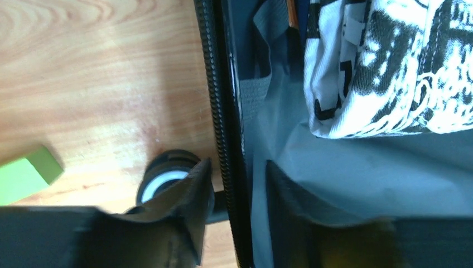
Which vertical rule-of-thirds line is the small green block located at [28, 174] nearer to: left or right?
left
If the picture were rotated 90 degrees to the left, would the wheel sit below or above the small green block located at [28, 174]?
above
